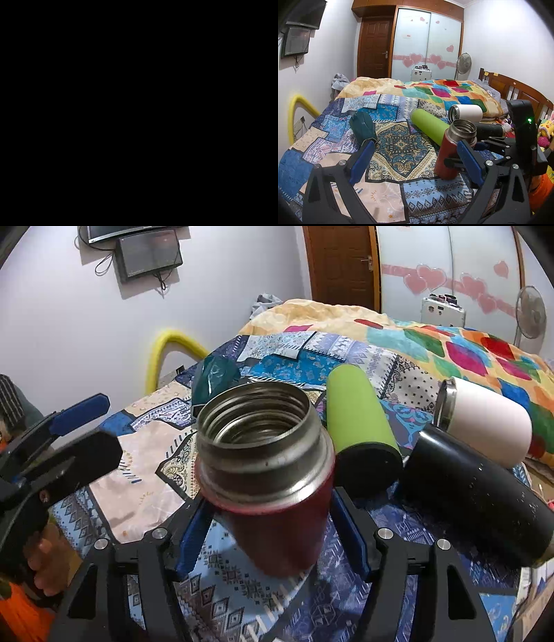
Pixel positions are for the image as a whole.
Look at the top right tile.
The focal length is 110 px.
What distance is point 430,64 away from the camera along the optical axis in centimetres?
208.7

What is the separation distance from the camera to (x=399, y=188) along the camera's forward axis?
16.2cm

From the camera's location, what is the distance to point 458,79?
2.231m

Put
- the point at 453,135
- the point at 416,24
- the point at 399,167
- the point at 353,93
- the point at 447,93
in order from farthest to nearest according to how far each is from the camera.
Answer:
the point at 416,24, the point at 447,93, the point at 353,93, the point at 399,167, the point at 453,135

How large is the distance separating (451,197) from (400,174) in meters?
0.117

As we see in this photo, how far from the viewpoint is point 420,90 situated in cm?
77.1

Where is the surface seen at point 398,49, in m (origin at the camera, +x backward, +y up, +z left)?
(-1.848, 1.230, 0.354)

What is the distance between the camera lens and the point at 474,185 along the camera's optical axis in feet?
0.281

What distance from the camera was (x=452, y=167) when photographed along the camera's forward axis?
0.469 feet

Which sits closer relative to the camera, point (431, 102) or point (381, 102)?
point (381, 102)

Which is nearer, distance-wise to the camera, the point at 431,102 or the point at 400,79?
the point at 431,102

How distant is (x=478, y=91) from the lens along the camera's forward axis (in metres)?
1.018

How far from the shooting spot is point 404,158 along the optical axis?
0.783 feet

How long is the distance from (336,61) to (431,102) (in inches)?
72.52

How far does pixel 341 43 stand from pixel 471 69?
8.533 ft

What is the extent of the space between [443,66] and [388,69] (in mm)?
1168

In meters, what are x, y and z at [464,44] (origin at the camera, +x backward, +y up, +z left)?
(-1.851, 1.489, -1.082)

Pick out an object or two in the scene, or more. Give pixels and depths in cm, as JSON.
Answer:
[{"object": "bed", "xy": [330, 155], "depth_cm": 19.4}, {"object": "lime green flask", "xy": [429, 125], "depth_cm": 30.0}, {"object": "white cup", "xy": [466, 112], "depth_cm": 36.2}, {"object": "headboard", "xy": [501, 83], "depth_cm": 110.7}, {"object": "dark teal cup", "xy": [363, 127], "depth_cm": 24.8}]
